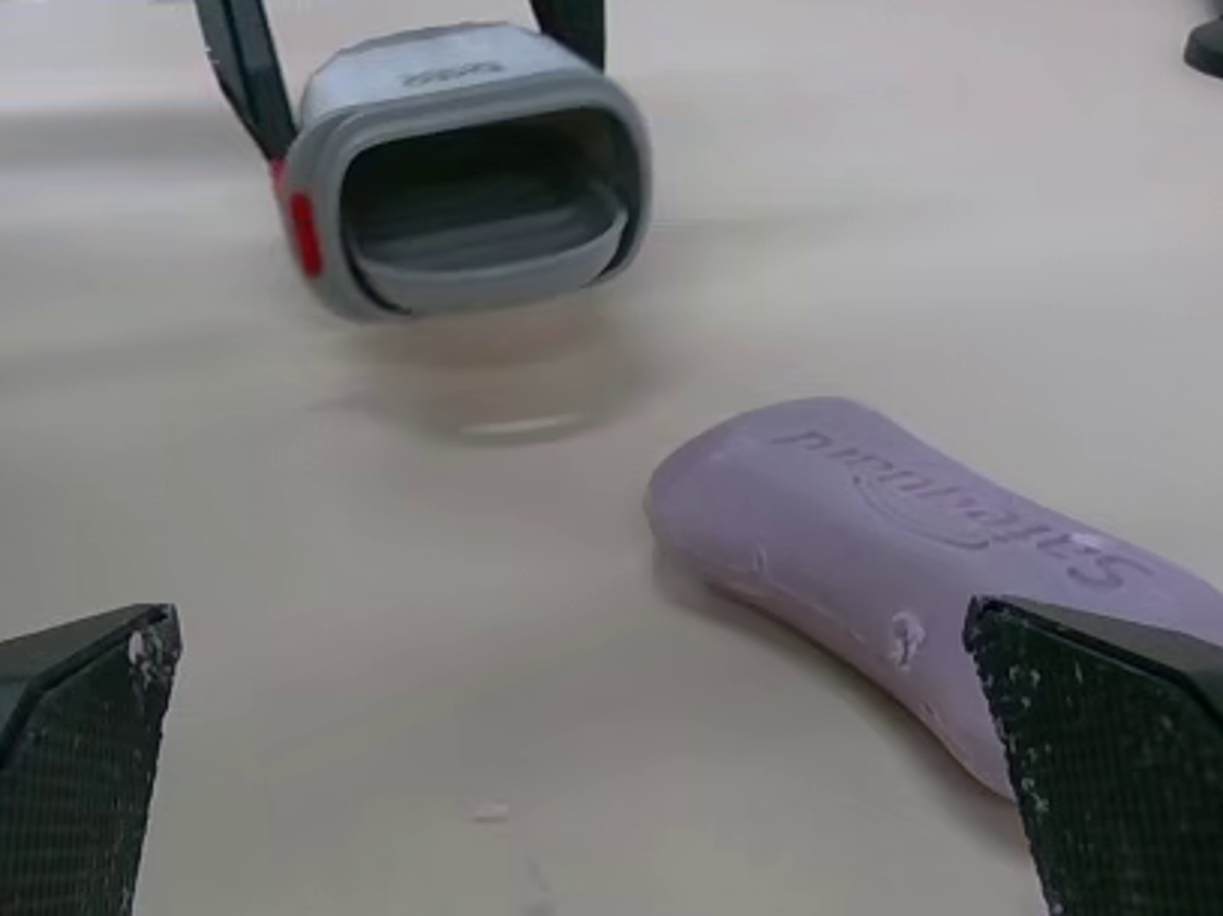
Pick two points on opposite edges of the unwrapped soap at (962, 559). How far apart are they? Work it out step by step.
Physical span: about 3.6 cm
Edges: (874, 683), (1012, 490)
Span in pixels = sqrt((1012 - 874)^2 + (683 - 490)^2) = 237 px
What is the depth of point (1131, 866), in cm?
7.9
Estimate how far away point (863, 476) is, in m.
0.178
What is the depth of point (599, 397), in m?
0.271
